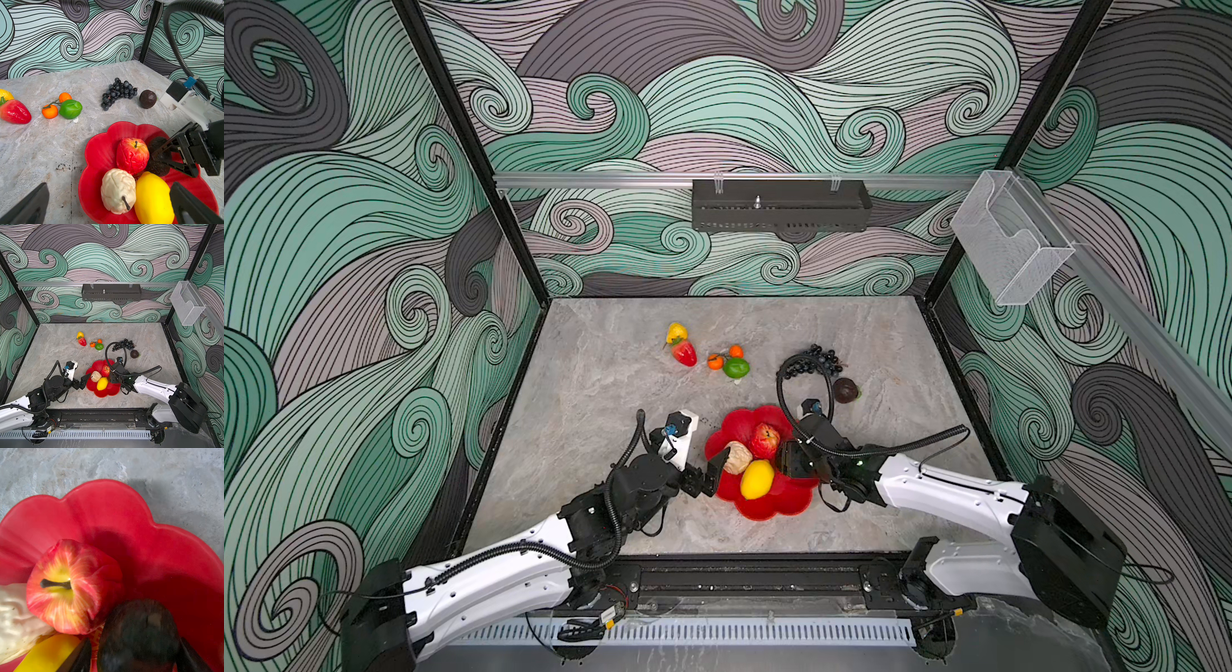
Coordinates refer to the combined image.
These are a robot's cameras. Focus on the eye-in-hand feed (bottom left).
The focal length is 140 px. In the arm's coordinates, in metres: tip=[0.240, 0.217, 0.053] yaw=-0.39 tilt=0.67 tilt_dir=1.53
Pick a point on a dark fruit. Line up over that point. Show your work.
Dark fruit: at (139, 623)
Going straight down, the gripper lands at: (130, 645)
Error right in the picture ≈ 0.009 m
Error up in the picture ≈ 0.017 m
Picture right, in the arm's axes = (cos(yaw), sin(yaw)) = (cos(-0.39), sin(-0.39)) = (0.925, -0.380)
Picture up, in the arm's axes = (-sin(yaw), cos(yaw)) = (0.380, 0.925)
Move = error right × picture right + error up × picture up = 0.009 × (0.925, -0.380) + 0.017 × (0.380, 0.925) = (0.015, 0.012) m
Target = tip + move = (0.240, 0.217) + (0.015, 0.012) = (0.255, 0.229) m
Length of the move = √(0.015² + 0.012²) = 0.019 m
Lined up before moving (within 0.02 m)? 0.019 < 0.02, so yes
